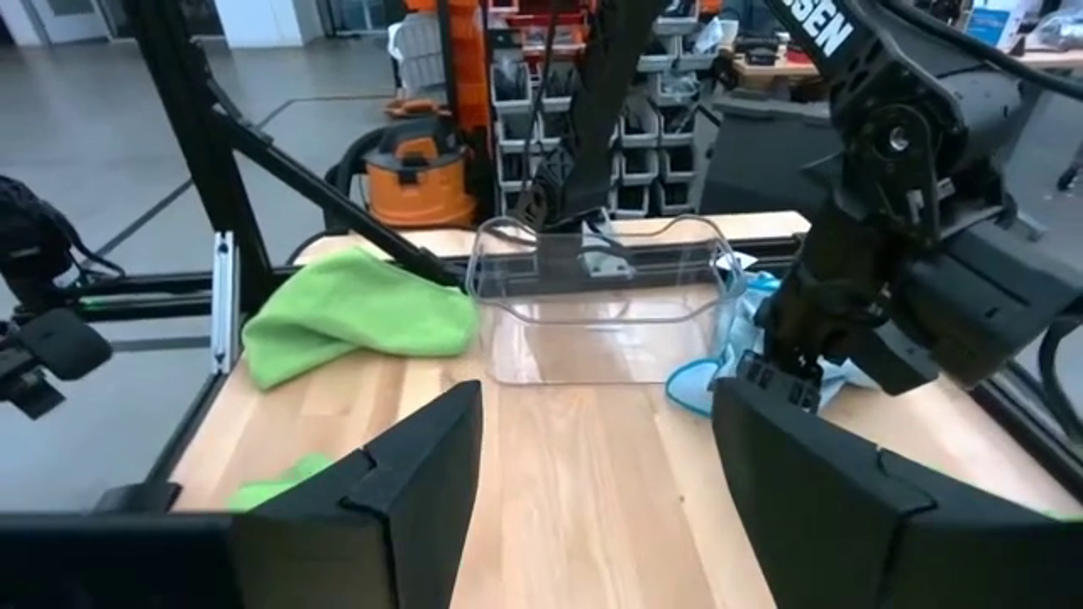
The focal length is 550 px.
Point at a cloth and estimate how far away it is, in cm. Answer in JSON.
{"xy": [351, 305], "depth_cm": 56.2}
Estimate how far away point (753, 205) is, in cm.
206.2
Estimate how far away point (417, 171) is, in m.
2.08
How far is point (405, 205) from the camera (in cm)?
213.4
